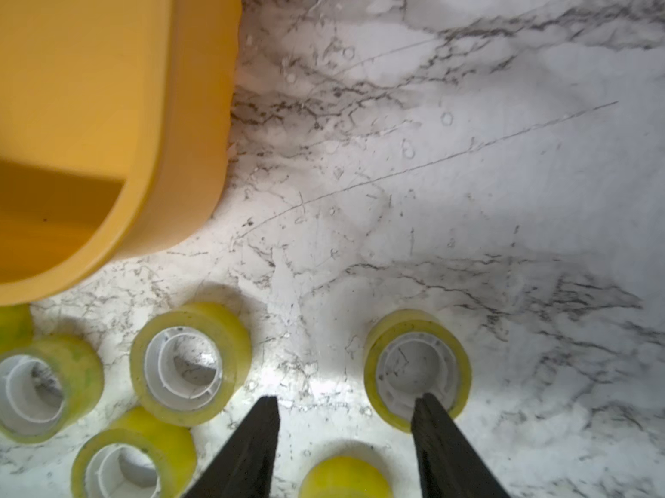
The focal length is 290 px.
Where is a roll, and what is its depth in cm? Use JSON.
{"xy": [192, 344], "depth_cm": 14.5}
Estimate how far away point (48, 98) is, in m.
0.139
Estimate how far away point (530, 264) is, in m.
0.136
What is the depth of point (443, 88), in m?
0.135
